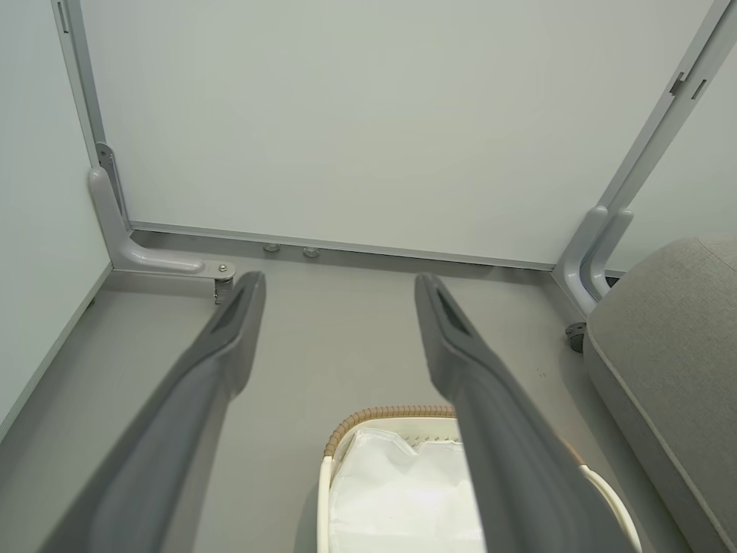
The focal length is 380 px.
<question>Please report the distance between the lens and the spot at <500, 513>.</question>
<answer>It's 6.3 centimeters away.</answer>
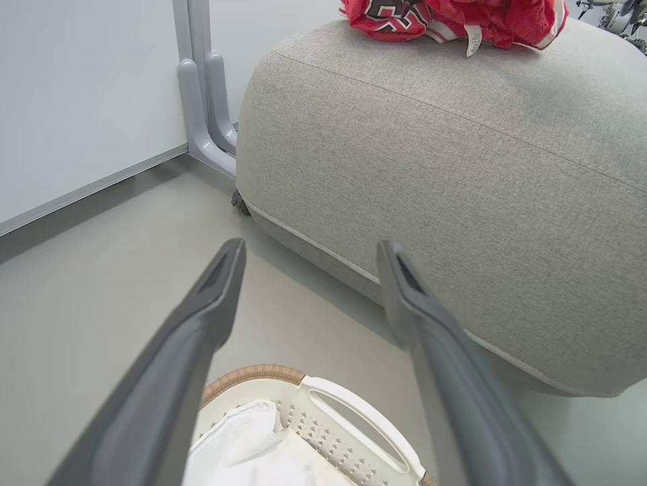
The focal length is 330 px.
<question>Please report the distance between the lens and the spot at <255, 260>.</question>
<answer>It's 60.8 centimeters away.</answer>
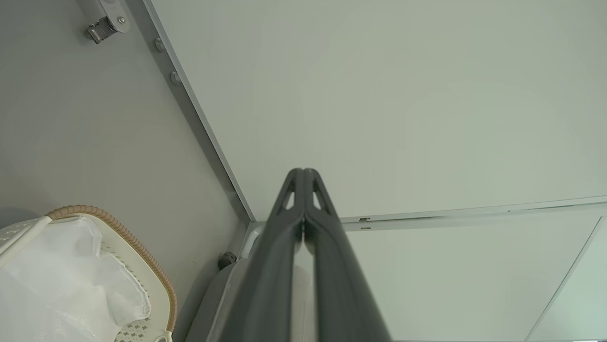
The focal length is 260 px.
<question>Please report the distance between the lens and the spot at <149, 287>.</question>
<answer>It's 46.5 centimeters away.</answer>
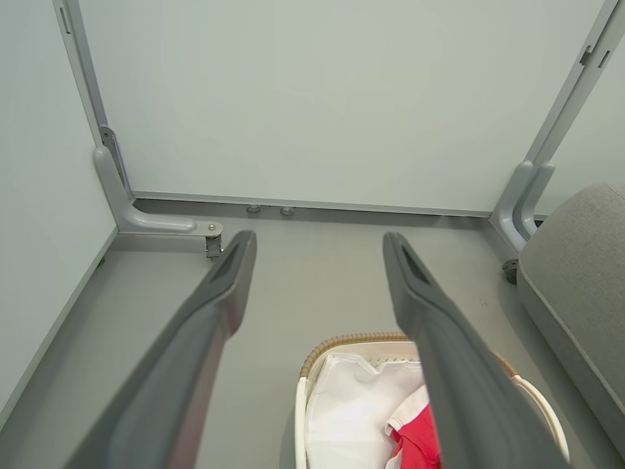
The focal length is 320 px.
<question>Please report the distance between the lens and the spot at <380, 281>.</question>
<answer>It's 78.2 centimeters away.</answer>
